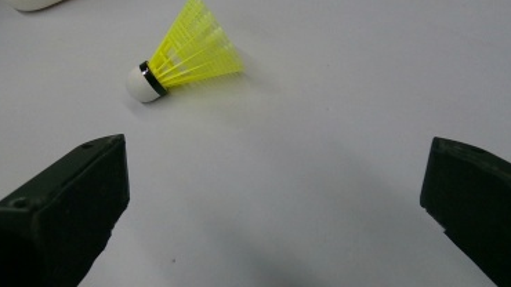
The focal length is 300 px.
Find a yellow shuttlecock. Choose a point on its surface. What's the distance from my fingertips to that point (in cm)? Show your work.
Where the fingertips would meet: pixel (267, 138), depth ≈ 11.2 cm
Yellow shuttlecock: pixel (196, 55), depth ≈ 20.2 cm
Forward = object depth − fingertip depth = 20.2 − 11.2 = 9.0 cm
Right of the fingertips ≈ -4.1 cm
Down from the fingertips ≈ -5.1 cm
Total distance = √(forward² + right² + down²) = √(9.0² + (-4.1)² + (-5.1)²) = 11.1 cm
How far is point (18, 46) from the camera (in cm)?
29.3
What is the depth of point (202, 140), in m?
0.198
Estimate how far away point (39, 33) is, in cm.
30.3
